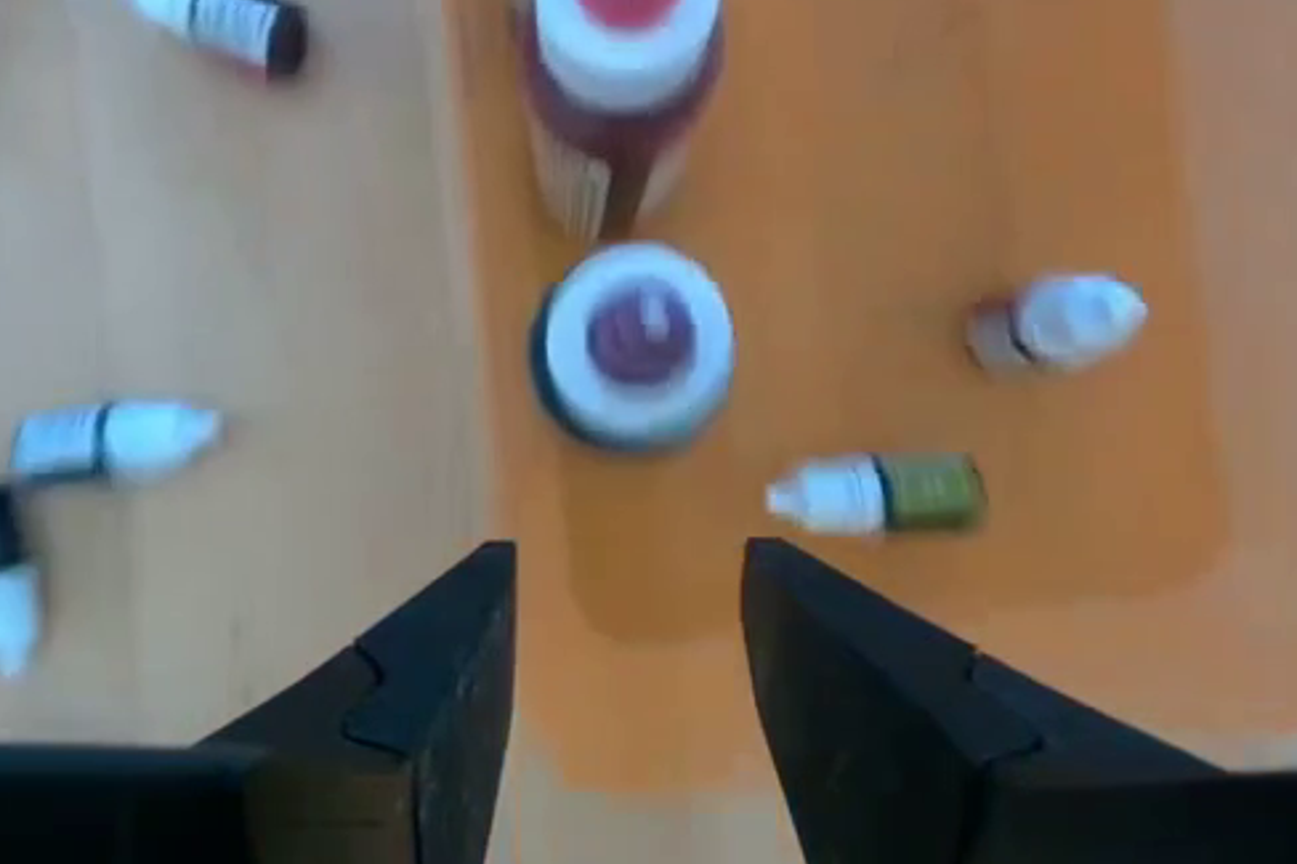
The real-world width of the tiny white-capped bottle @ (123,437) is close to 1.9 centimetres.
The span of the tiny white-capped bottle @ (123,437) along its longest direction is 4.9 centimetres.
